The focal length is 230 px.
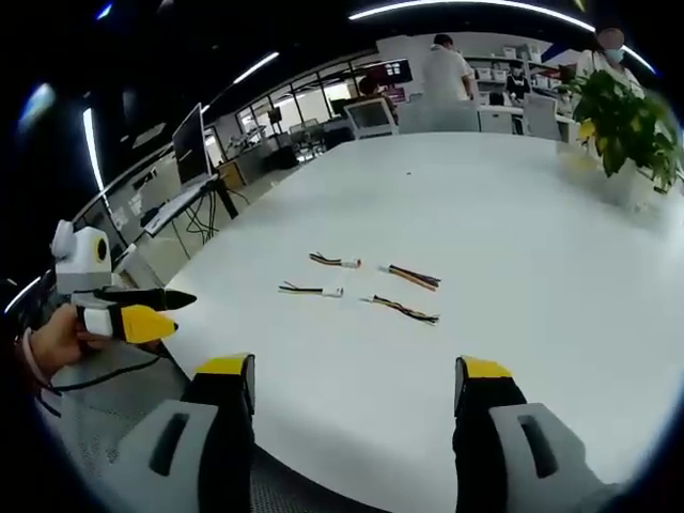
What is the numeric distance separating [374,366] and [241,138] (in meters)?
5.98

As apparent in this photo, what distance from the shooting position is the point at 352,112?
202.3 cm

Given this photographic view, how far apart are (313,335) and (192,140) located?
0.71 metres

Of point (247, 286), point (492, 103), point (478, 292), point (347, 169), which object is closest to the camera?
point (478, 292)

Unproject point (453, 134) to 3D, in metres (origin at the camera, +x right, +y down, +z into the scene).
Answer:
(0.462, -0.559, 0.807)

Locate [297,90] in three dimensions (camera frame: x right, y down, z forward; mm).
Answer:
(-1346, -4499, 4609)

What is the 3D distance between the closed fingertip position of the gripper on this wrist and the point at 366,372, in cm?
7.9

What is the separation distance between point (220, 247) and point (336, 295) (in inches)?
15.26

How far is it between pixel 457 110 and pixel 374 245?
3.560ft

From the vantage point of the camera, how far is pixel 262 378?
8.19 inches

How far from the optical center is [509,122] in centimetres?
184.0

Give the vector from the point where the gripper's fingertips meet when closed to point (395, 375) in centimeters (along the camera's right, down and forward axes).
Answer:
(3.1, 4.7, 5.2)

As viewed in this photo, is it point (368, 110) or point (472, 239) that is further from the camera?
point (368, 110)

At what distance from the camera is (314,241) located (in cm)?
39.0

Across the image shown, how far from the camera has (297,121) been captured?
17.016 feet

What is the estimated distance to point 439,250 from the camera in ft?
0.94

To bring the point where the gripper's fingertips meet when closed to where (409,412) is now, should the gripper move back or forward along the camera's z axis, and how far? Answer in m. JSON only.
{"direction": "forward", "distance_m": 0.022}

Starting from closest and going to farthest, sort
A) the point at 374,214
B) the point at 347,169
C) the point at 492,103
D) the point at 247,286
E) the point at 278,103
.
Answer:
the point at 247,286 < the point at 374,214 < the point at 347,169 < the point at 492,103 < the point at 278,103

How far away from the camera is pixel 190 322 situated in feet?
1.02

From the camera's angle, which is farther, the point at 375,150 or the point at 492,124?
the point at 492,124

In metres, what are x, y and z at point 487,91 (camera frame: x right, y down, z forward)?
(3.195, -3.899, 3.336)

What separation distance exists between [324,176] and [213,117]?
6.43 meters

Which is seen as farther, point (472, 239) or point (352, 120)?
point (352, 120)

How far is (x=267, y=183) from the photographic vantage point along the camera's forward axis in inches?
162.74

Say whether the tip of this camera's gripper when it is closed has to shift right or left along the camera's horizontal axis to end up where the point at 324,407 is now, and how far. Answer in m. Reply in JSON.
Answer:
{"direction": "left", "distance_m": 0.033}

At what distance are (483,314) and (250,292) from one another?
0.32 m

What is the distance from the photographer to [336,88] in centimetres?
438.3
